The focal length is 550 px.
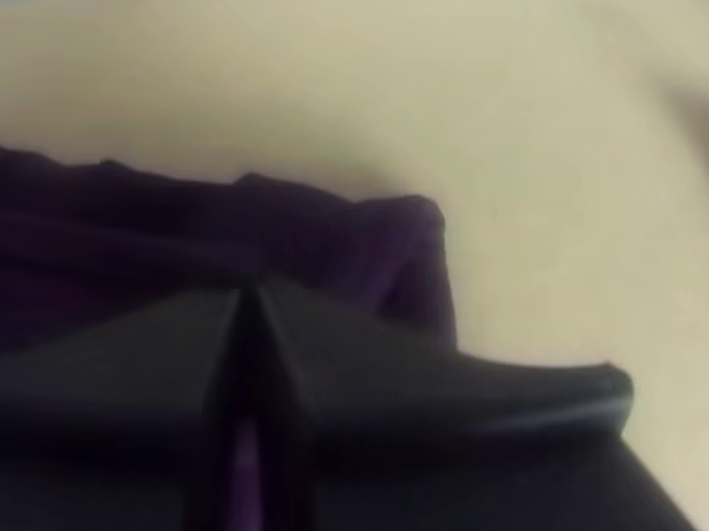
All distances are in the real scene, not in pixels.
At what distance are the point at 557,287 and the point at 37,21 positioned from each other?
39.3 cm

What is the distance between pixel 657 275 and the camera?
0.163 meters

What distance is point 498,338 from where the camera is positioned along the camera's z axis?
0.549 ft

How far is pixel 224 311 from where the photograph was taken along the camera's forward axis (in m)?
0.074

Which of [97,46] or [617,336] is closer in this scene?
[617,336]

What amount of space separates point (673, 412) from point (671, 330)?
0.087 feet

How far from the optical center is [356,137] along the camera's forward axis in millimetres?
215

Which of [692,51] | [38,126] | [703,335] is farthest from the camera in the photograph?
[38,126]

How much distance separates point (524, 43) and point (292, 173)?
0.385 feet

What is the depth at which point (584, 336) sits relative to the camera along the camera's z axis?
16.1cm

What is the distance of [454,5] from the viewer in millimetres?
239

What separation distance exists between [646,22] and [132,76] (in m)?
0.268

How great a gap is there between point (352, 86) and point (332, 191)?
0.179ft

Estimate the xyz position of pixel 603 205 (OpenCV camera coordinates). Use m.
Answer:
(0.089, -0.017, 0.178)

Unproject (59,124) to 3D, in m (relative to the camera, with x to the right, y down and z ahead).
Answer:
(-0.162, -0.074, 0.261)

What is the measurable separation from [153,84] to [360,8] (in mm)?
116

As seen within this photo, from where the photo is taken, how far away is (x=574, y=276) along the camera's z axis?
6.70 inches

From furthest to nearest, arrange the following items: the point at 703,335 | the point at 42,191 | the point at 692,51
the point at 42,191 → the point at 692,51 → the point at 703,335

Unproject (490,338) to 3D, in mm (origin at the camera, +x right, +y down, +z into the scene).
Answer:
(43, 24, 168)

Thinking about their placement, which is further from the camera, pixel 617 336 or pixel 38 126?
pixel 38 126

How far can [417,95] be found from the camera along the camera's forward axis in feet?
0.713

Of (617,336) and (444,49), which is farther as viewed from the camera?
(444,49)

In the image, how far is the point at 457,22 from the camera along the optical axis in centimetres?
23.3
